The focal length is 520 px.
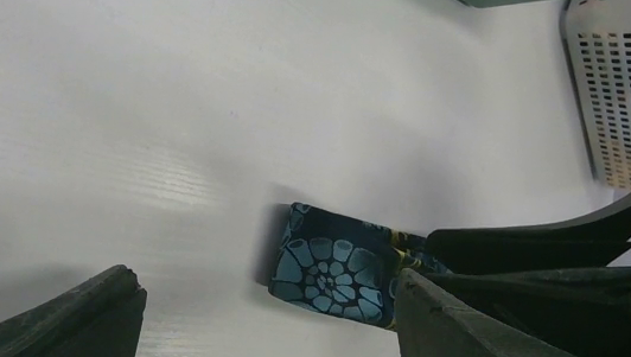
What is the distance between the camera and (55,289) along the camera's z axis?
158 millimetres

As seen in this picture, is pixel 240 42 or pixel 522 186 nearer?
pixel 240 42

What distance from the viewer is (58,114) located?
15.9 centimetres

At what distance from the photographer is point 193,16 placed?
0.199m

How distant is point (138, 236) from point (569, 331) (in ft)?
0.573

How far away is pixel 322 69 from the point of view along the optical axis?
26.0 centimetres

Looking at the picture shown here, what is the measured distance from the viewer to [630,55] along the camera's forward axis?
0.528m

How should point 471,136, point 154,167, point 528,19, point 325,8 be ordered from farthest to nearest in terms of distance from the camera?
point 528,19, point 471,136, point 325,8, point 154,167

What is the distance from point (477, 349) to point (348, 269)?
14.8cm

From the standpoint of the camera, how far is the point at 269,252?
235mm

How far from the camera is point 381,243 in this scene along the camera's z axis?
24.5cm

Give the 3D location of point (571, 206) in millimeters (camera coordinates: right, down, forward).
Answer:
(302, 35, 627)

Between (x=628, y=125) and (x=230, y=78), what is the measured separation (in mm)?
541

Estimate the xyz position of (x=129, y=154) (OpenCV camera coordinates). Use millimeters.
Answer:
(-66, -8, 178)

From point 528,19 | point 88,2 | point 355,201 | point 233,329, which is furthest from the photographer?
point 528,19

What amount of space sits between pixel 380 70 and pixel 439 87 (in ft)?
0.237

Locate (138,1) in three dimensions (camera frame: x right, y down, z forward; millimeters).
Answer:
(-62, -62, 181)

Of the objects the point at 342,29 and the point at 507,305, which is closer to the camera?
the point at 507,305

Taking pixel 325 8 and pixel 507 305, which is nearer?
pixel 507 305

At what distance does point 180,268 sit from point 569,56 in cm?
53.9

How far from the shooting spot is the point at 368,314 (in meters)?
0.233

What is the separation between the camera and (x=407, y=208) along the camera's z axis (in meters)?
0.330

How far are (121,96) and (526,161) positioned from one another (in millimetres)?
415
